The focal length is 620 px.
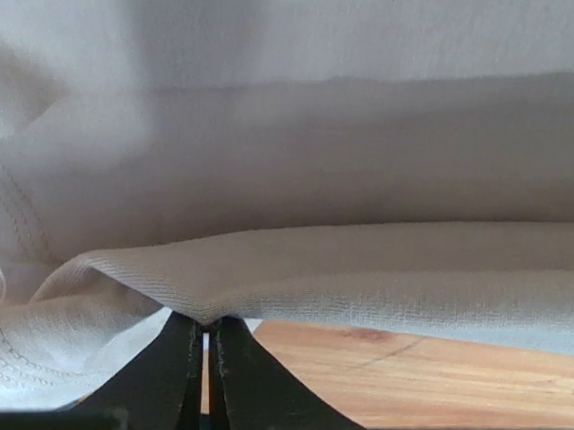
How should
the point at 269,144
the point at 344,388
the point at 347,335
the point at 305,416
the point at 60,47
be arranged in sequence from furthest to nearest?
the point at 344,388, the point at 347,335, the point at 269,144, the point at 60,47, the point at 305,416

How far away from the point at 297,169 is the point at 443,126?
31mm

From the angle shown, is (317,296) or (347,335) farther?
(347,335)

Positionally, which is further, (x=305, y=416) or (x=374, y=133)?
(x=374, y=133)

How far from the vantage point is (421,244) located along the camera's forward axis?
143 millimetres

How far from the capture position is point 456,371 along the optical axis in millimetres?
251

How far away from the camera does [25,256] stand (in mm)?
160

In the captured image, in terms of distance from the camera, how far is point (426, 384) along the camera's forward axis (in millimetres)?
262

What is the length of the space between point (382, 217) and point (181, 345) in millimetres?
64

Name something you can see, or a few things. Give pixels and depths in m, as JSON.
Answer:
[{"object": "beige t-shirt", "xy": [448, 157], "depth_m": 0.131}]

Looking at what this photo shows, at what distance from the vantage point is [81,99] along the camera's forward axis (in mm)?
122

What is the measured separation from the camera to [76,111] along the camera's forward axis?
4.89 inches

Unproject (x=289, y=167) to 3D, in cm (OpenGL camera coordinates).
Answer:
(0.0, 1.0, -13.5)

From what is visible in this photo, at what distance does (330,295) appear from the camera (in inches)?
4.92

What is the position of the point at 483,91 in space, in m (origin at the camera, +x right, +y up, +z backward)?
(0.035, 0.023, -0.117)

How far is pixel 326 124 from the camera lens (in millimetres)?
125

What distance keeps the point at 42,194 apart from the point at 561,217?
0.398 feet
